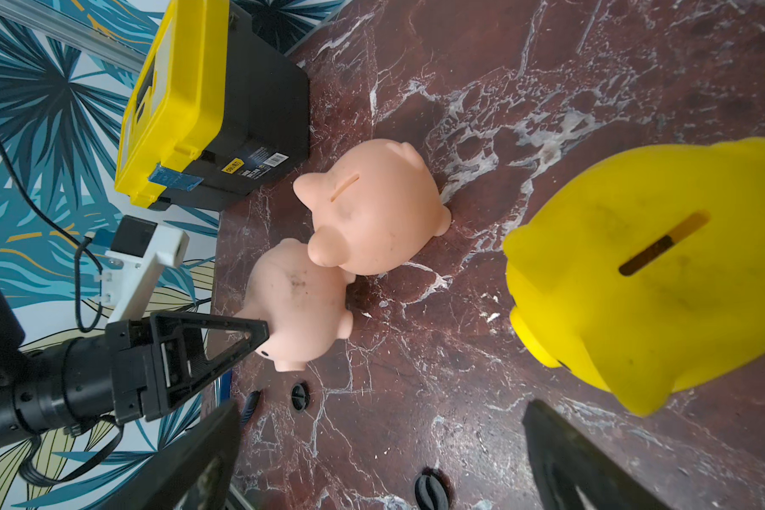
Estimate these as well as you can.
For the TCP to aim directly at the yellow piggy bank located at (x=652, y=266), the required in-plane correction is 10.1 cm right and 3.5 cm up.
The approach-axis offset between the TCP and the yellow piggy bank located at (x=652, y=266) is 3.2 cm.
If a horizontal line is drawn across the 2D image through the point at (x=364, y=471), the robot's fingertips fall above it.
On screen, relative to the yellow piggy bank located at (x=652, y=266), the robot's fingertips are lower.
